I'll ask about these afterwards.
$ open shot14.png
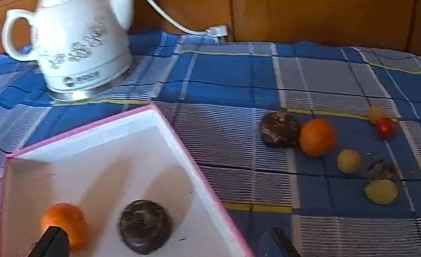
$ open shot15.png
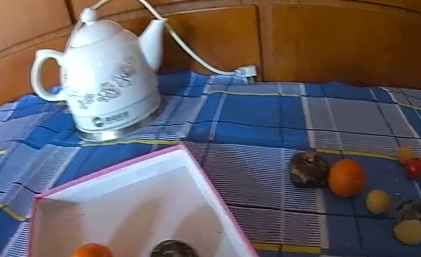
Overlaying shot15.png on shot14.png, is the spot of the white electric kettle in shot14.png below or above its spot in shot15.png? above
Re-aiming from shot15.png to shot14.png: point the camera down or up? down
